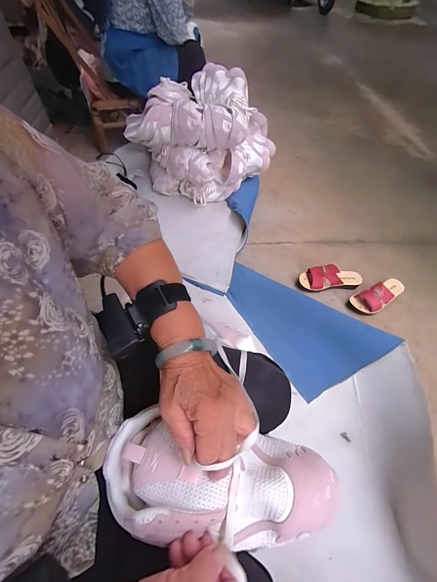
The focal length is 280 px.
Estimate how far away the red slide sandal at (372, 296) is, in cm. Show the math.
Endpoints: (353, 309), (403, 285)
Actual span ≈ 19.5 cm
Apparent span = √((403 − 353)² + (309 − 285)²) = 55 px
Distance from the camera = focal length × actual span ÷ apparent span = 280 × 19.5 ÷ 55 = 99.3 cm
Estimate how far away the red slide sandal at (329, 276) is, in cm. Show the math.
Endpoints: (297, 281), (360, 275)
Actual span ≈ 22.8 cm
Apparent span = √((360 − 297)² + (281 − 275)²) = 63 px
Distance from the camera = focal length × actual span ÷ apparent span = 280 × 22.8 ÷ 63 = 101.3 cm
